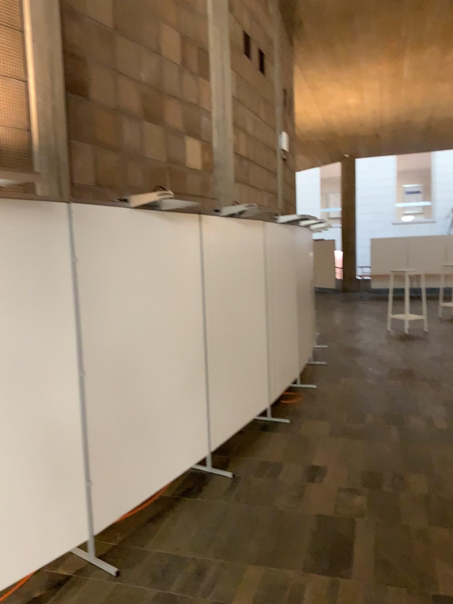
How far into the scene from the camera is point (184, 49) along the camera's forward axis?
394 cm

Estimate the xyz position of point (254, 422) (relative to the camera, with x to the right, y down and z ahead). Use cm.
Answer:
(28, 119, 471)

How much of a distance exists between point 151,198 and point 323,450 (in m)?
2.43

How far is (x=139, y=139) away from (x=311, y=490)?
267 centimetres

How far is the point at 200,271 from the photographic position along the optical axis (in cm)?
370

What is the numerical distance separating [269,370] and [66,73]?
3.22 metres

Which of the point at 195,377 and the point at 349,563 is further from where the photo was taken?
the point at 195,377

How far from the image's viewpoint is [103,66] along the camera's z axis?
10.3 ft

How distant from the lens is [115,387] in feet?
9.49

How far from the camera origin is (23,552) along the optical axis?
241 cm

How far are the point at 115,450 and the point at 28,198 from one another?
1.49 meters

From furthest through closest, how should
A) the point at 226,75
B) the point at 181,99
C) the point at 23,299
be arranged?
the point at 226,75
the point at 181,99
the point at 23,299

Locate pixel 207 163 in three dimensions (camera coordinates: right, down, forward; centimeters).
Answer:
(-15, -113, 425)

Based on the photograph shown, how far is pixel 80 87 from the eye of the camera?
2.95 metres

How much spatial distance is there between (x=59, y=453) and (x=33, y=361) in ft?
1.67

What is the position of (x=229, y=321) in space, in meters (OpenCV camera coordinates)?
(0.03, 0.21, 4.14)

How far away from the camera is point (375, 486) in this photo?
342 centimetres

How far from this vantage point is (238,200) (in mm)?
4785

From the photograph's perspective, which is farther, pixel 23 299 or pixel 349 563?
pixel 349 563

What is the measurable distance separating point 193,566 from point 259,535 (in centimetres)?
45

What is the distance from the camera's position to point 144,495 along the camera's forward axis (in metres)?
3.13

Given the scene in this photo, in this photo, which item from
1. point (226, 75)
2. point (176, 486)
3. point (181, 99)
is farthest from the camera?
point (226, 75)
